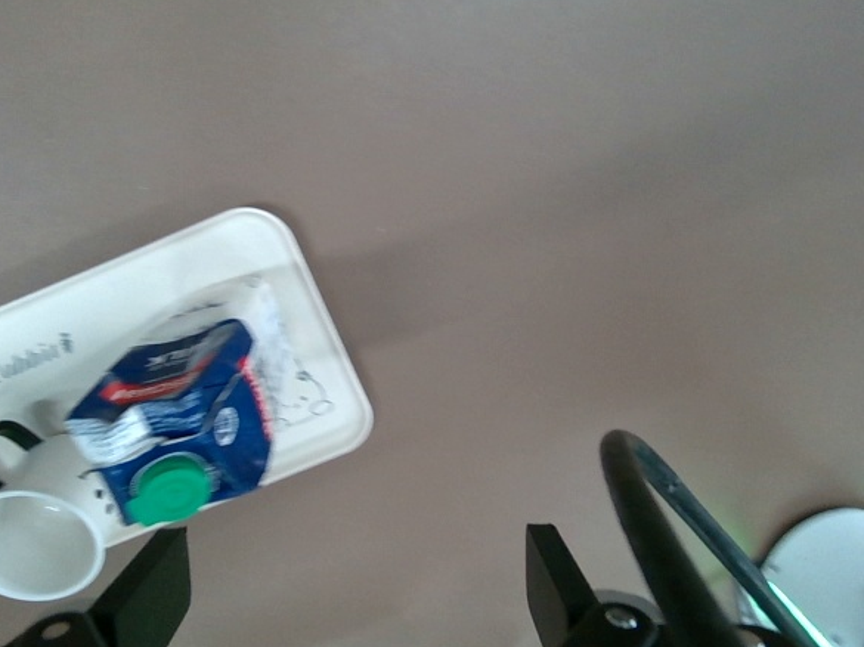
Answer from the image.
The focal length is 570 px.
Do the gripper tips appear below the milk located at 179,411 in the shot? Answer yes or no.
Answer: Yes.
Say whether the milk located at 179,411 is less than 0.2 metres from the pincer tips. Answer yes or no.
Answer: Yes.
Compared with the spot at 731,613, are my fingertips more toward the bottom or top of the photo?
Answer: Top.
